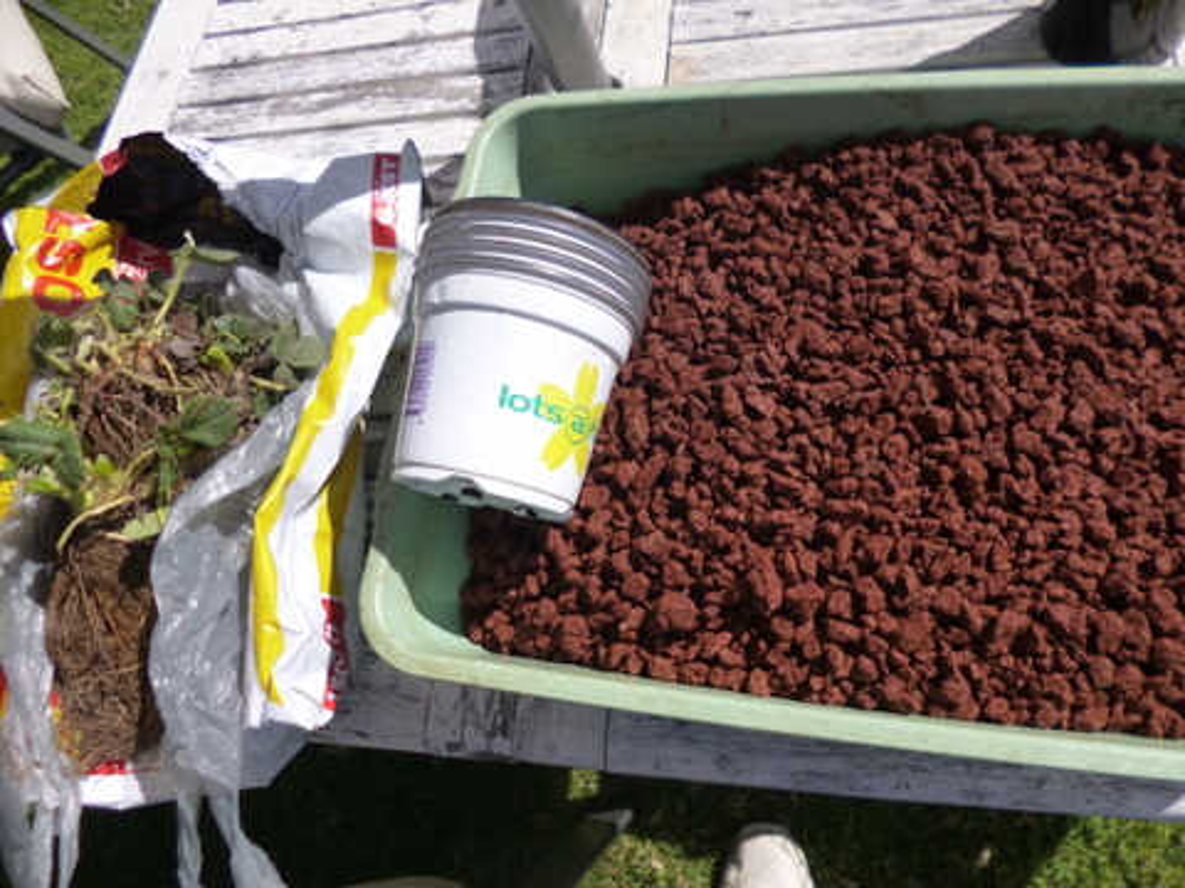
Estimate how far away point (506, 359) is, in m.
0.423
